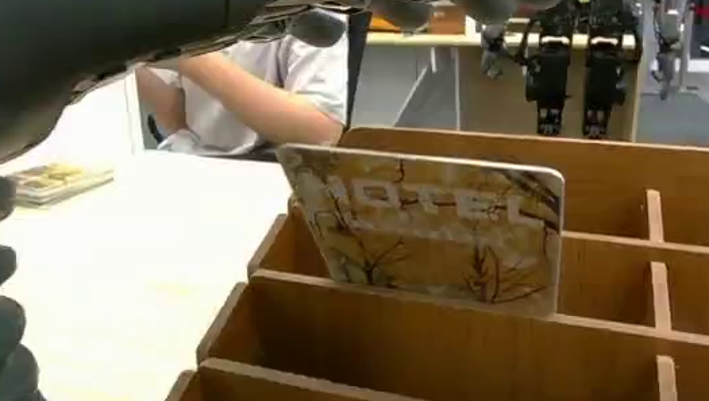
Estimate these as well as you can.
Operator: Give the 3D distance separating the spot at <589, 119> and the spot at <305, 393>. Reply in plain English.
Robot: Roughly 75.7 inches.
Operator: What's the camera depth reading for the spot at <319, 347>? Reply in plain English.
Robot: Close to 5.5 inches.
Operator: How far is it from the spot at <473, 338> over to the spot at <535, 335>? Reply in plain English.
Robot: Estimated: 0.5 inches.
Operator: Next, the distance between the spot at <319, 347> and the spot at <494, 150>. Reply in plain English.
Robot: Just about 2.7 inches.
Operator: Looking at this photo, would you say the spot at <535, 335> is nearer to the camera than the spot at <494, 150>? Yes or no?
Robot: Yes.
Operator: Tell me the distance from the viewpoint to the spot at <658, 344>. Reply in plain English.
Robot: About 4.3 inches from the camera.
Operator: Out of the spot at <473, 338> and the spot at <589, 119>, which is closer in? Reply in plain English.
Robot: It's the spot at <473, 338>.
